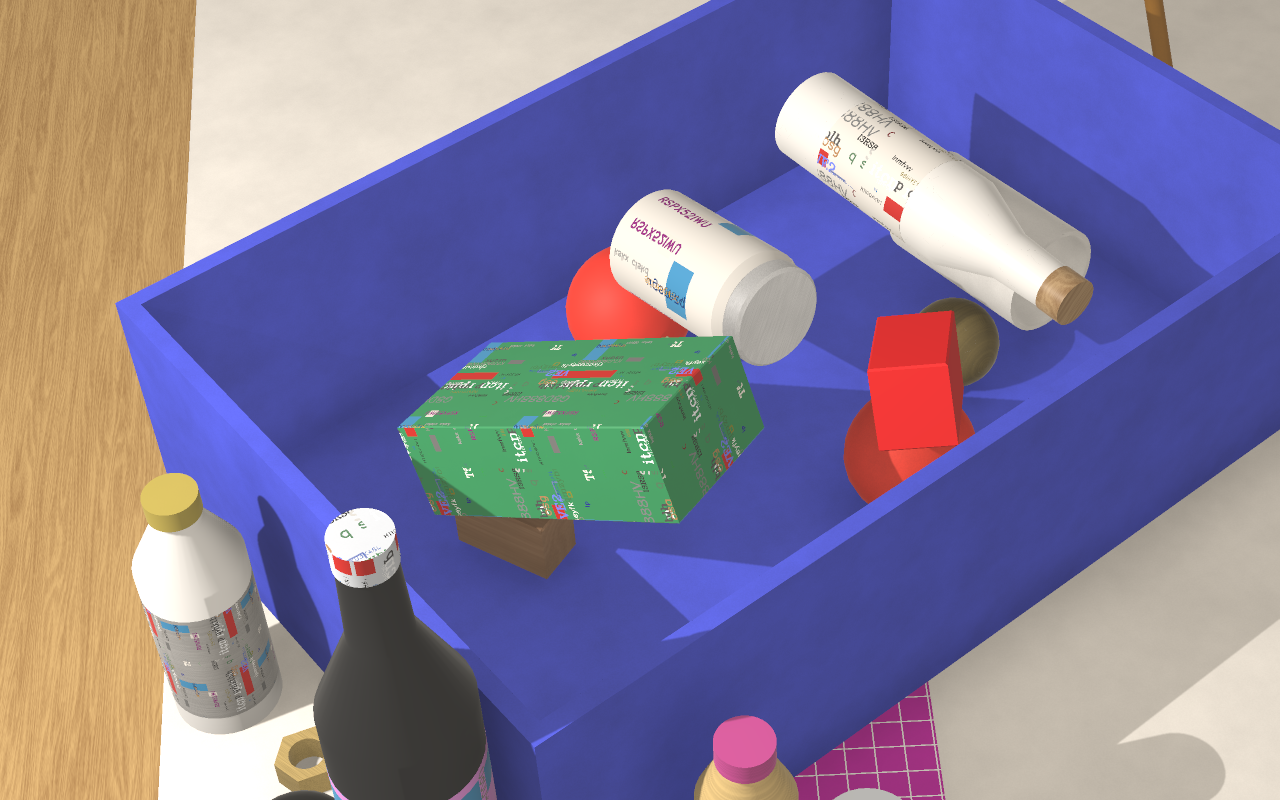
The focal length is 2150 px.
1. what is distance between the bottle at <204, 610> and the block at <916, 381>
approx. 1.3 feet
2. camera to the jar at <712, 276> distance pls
approx. 4.1 feet
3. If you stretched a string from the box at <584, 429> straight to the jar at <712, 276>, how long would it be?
approx. 0.5 feet
